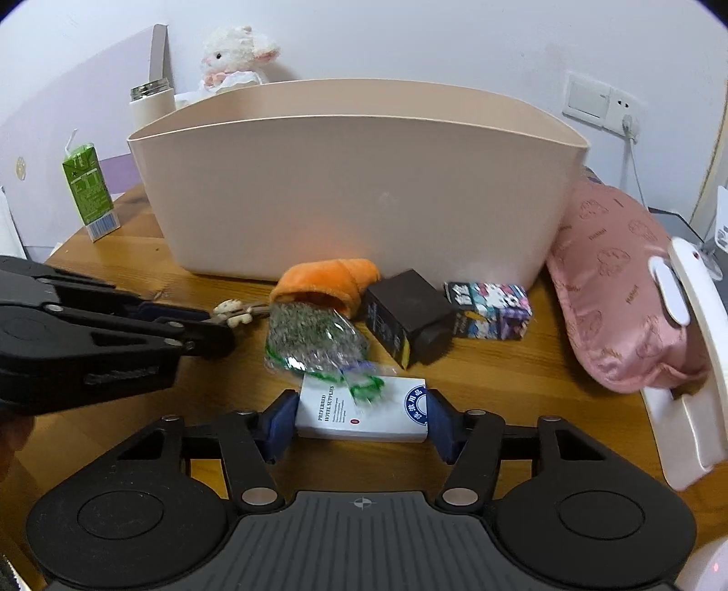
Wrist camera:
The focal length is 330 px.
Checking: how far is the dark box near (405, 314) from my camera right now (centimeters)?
17.2 centimeters
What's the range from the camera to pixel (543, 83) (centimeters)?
42.1 centimeters
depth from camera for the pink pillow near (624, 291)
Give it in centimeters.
15.4 centimeters
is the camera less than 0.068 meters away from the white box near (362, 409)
no
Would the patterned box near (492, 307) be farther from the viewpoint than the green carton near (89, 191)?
no
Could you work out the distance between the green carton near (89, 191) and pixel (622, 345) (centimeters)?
48.3 centimeters
